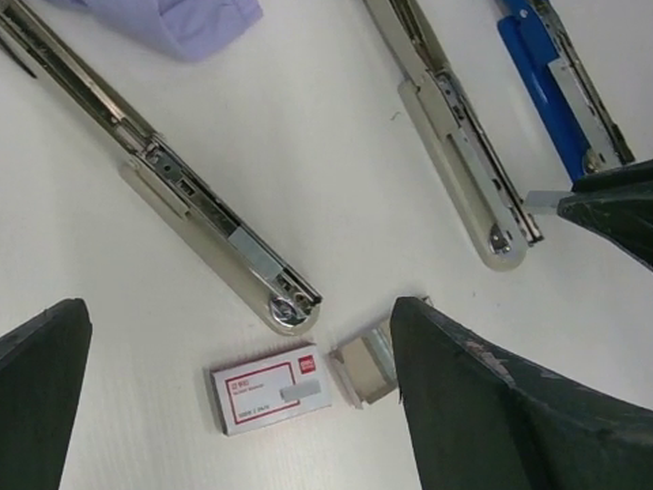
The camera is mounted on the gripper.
Point to a red-and-white staple box.
=> (x=271, y=389)
